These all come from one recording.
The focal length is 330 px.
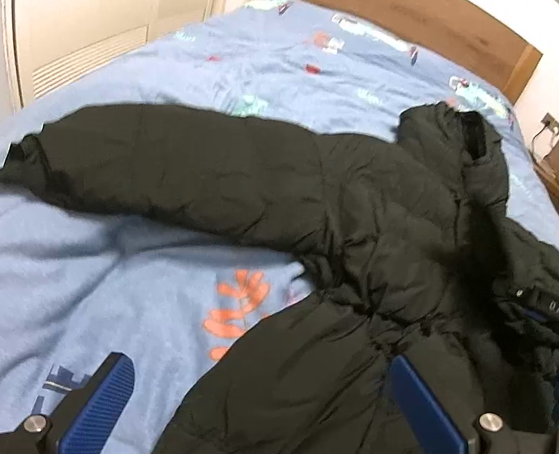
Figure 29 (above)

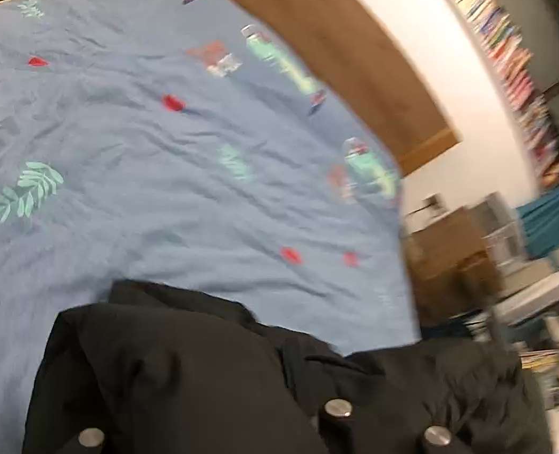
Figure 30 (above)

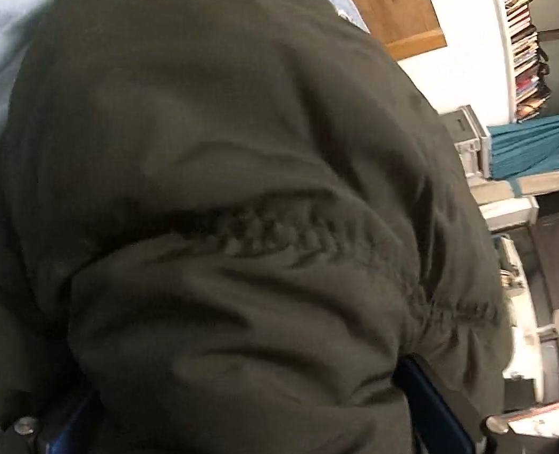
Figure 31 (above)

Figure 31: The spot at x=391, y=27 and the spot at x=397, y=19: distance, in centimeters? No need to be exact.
Approximately 5 cm
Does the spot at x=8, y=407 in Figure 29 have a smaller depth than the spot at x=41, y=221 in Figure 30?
Yes
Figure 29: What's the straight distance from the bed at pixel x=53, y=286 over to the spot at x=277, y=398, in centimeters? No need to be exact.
Approximately 22 cm
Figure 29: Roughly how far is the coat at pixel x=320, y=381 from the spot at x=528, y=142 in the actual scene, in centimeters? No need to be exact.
Approximately 216 cm
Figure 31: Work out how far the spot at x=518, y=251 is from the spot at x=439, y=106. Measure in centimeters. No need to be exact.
Approximately 125 cm
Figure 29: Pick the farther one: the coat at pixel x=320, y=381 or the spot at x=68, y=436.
The coat at pixel x=320, y=381
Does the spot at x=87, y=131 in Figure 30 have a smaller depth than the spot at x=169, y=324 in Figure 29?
No
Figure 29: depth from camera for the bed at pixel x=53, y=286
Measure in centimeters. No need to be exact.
Approximately 24 cm
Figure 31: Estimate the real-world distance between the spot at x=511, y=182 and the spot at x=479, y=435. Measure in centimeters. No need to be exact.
Approximately 240 cm
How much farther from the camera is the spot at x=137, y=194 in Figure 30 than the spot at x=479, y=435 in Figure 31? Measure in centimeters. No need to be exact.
29 cm
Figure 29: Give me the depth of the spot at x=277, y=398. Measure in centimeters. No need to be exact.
Approximately 21 cm
